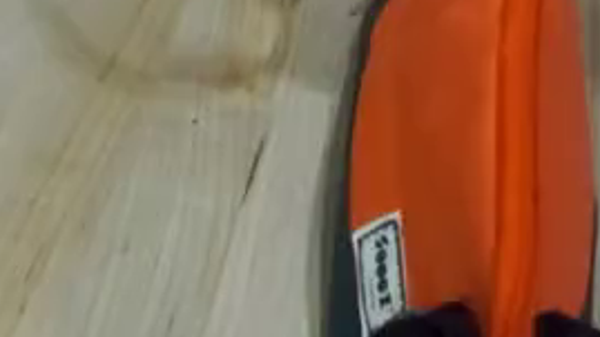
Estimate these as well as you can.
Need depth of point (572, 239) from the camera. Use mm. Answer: 228 mm
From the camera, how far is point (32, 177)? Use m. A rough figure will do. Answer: 0.28 m
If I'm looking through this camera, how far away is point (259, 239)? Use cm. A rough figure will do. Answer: 29 cm
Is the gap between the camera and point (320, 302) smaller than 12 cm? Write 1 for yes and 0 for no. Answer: 0
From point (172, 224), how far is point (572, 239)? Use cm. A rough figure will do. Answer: 13 cm
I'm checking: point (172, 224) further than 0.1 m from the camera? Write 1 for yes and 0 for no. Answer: 1
